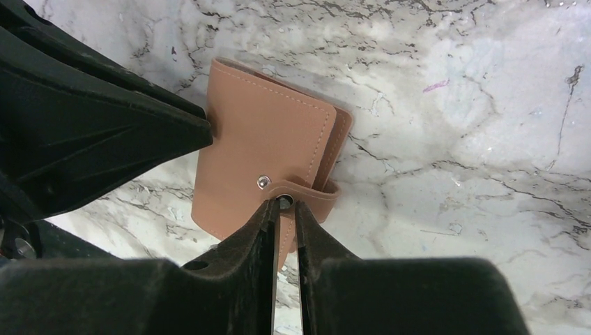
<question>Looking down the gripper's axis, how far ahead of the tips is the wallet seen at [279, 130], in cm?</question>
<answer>about 2.8 centimeters</answer>
